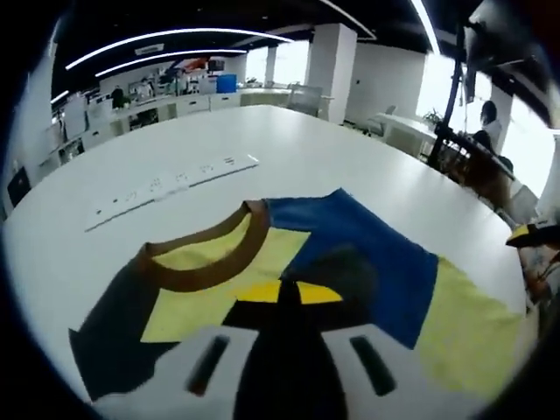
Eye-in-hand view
The long white strip at (166, 187) and pixel (349, 289): distance (mm)? Digits only.
257
How far away does the long white strip at (166, 187) sit from the point where this was shot (mm)? Digits only.
223
How far is pixel (289, 80) beyond pixel (223, 299) as seen from the camera (mm)? Digits only.
4758
How far is the brown collar at (206, 262) from me, looking through this camera (mm)? Digits only.
137
ok so pixel (192, 262) and pixel (220, 103), which one is further away from the camera in this shot
pixel (220, 103)
camera to pixel (190, 84) distance pls
Give it in mm. Digits only.
4165
